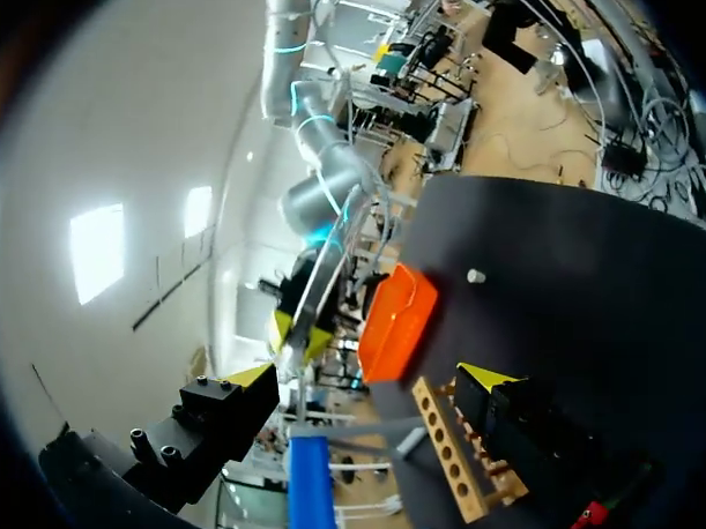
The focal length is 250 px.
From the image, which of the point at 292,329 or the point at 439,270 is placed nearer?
the point at 292,329

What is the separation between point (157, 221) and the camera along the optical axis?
1860 millimetres

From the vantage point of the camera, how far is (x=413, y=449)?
412 millimetres

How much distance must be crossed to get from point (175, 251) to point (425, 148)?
9.911 ft

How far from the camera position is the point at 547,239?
0.859ft

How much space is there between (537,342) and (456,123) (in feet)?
7.134

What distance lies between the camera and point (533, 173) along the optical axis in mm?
1077

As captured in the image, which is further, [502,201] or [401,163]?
[401,163]

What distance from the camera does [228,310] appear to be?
15.989 feet

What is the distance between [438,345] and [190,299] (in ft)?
11.965

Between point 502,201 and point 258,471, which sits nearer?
point 502,201

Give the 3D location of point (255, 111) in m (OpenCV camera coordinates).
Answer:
(-1.633, -2.561, 3.279)

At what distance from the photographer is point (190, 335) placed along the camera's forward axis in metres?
3.088

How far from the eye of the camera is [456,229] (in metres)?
0.501

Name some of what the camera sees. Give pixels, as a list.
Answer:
- rack [462, 452]

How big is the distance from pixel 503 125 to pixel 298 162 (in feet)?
14.100

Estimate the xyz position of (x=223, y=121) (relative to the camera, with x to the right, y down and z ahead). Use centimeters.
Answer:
(-175.3, -193.7, 256.0)

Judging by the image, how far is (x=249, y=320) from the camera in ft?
19.056
